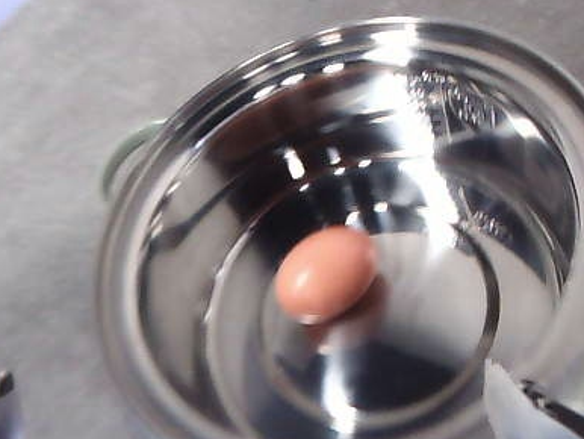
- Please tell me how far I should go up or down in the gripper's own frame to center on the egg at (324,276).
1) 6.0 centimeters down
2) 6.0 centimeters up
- 1) 6.0 centimeters down
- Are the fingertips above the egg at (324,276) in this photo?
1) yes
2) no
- 2) no
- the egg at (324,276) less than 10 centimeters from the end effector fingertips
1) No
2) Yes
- 1) No
